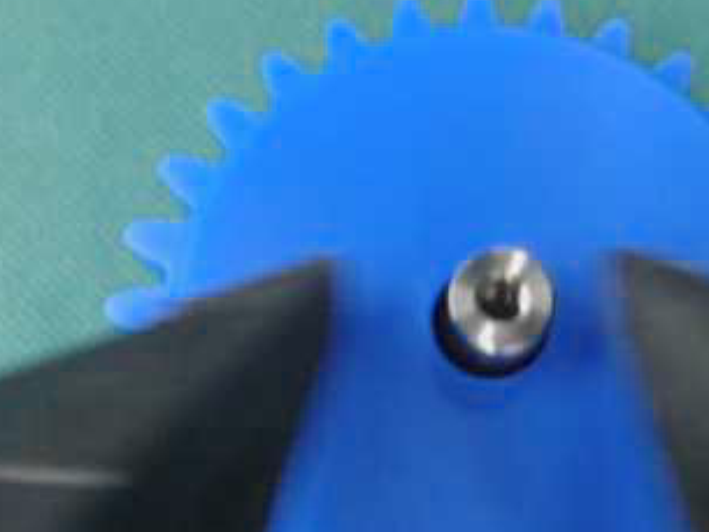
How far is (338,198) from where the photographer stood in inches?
6.47

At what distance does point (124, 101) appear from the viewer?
21.4 centimetres

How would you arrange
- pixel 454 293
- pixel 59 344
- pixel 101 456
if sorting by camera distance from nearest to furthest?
1. pixel 101 456
2. pixel 454 293
3. pixel 59 344

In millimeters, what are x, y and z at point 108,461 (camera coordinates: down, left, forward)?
(12, 15, 92)

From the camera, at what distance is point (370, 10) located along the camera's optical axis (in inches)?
8.47

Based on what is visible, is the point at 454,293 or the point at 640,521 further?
the point at 454,293

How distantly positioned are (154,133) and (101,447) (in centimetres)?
12.2

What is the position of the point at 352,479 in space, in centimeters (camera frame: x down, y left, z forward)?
(1.5, 0.0, 11.0)

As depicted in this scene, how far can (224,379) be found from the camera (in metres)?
0.110

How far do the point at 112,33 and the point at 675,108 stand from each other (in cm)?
8.7

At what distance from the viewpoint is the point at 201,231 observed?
0.164 meters

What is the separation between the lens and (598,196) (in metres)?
0.164

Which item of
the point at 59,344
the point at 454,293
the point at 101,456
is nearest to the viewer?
the point at 101,456

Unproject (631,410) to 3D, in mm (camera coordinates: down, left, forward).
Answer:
(10, -19, 104)

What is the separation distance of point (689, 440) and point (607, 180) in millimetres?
74

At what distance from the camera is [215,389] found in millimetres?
108

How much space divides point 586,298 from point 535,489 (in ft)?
0.115

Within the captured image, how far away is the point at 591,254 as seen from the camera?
16.2cm

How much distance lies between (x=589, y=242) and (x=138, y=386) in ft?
0.233

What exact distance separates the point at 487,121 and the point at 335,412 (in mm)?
71

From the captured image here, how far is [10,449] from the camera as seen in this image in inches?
3.73

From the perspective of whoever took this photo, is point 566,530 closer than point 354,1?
Yes

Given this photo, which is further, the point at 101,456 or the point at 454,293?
the point at 454,293
